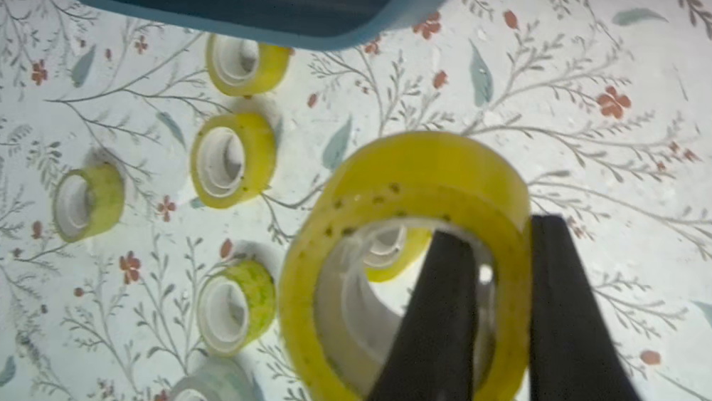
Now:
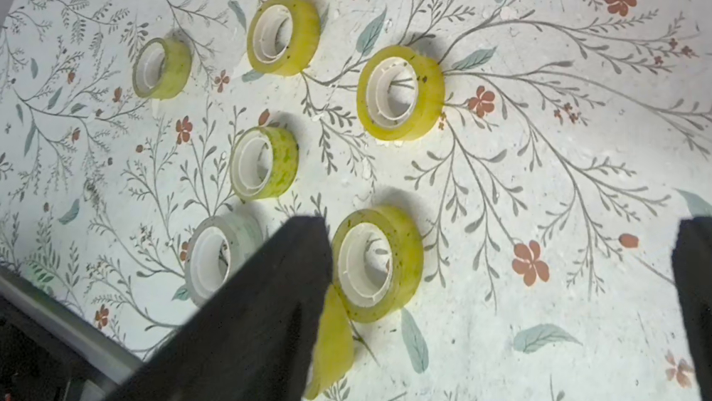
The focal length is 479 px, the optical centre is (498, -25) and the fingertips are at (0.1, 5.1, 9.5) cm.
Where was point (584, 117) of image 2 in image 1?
[589, 230]
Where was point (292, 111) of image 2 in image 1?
[259, 240]
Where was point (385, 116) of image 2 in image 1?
[373, 252]
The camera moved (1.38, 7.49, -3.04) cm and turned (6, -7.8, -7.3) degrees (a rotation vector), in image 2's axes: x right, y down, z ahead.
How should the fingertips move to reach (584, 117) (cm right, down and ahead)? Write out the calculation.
In image 1: (589, 230)
Lens distortion: small
Corrected for the turn = (589, 230) rotated by (-6, 7.8, 7.3) degrees = (627, 324)
Shift in y = 324 − 117 = 207 px
Pixels from centre = 324 − (-25) = 349 px
Depth = (focal length × move down − pixels from centre × move ahead) ÷ shift = (479 × 7.49 − 349 × (-3.04)) ÷ 207 = (3587.71 − (-1060.96)) ÷ 207 = 4648.67 ÷ 207 = 22.5 cm
Right of the camera ≈ 4.0 cm
Down from the camera ≈ 6.2 cm
Offset = (right, down, depth) − fingertips = (4.0, 6.2, 22.5) − (0.1, 5.1, 9.5) = (3.9, 1.1, 13.0) cm
Between the fingers? no
